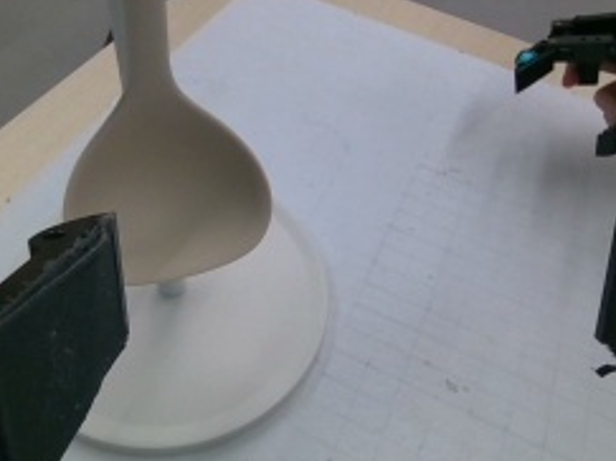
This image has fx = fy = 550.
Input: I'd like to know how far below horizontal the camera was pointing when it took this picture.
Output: 52°.
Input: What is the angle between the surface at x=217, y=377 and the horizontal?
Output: 1°.
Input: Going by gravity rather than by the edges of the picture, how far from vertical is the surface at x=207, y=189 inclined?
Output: 23°.
